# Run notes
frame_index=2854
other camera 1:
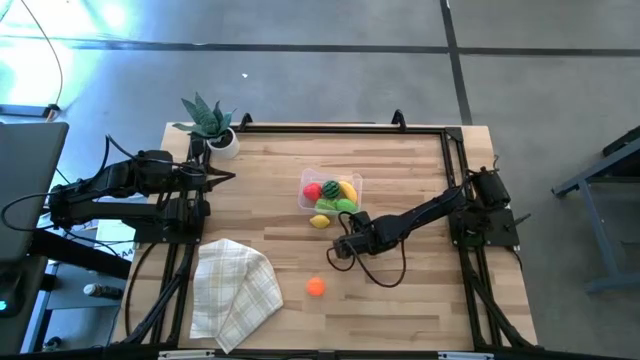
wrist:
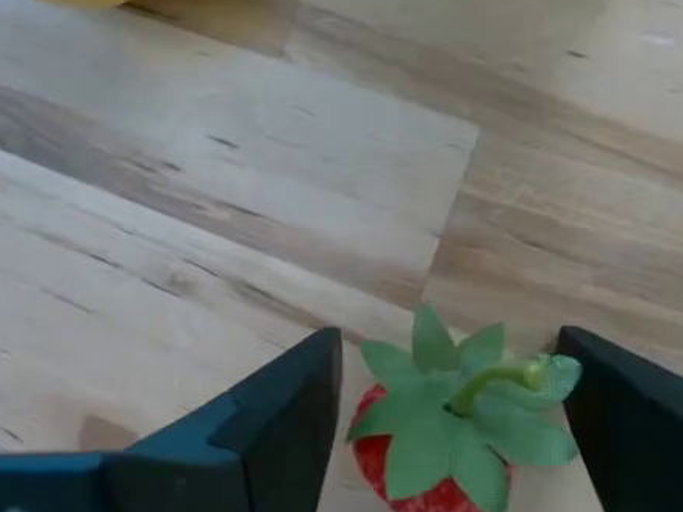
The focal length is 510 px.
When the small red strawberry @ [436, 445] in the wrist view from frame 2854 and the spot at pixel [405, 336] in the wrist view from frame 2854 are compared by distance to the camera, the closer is the small red strawberry @ [436, 445] in the wrist view from frame 2854.
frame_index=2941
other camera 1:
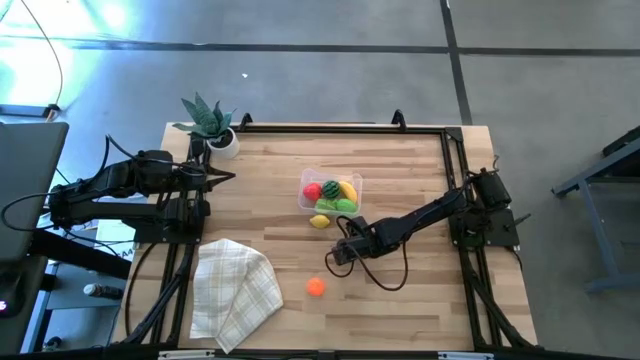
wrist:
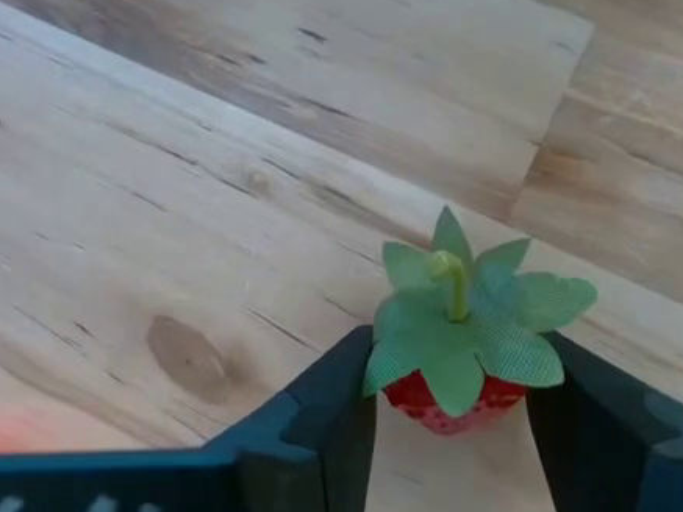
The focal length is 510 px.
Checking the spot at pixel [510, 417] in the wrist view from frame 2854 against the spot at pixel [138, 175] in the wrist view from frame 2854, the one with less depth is the spot at pixel [510, 417] in the wrist view from frame 2854.
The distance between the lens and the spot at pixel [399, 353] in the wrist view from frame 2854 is 4 inches.
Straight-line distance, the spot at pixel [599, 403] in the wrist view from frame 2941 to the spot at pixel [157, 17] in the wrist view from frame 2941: 5 inches.
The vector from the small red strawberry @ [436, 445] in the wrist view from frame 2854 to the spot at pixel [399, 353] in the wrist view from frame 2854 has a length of 1 inch.
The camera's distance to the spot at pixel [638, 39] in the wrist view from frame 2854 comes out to 4 inches.
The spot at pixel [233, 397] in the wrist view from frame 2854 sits 3 inches from the camera.
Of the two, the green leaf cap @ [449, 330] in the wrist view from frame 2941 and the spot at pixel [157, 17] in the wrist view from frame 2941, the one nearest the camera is the green leaf cap @ [449, 330] in the wrist view from frame 2941.
